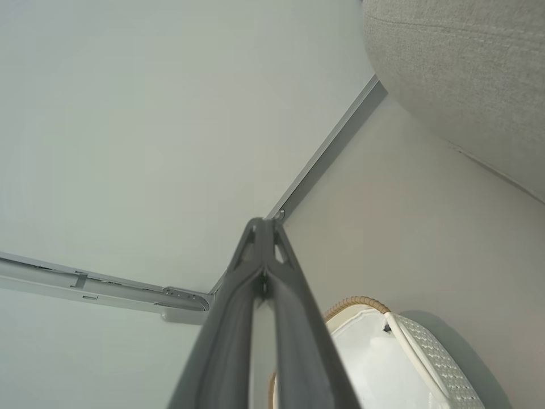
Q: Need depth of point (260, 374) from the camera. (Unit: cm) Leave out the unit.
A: 72.6
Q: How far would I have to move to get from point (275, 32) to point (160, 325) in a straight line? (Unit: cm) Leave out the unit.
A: 79.3
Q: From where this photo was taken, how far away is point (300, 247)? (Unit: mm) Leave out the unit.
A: 785
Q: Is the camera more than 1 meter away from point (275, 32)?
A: No
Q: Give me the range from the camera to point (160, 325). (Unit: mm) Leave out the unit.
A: 770
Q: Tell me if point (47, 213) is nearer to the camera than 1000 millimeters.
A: Yes
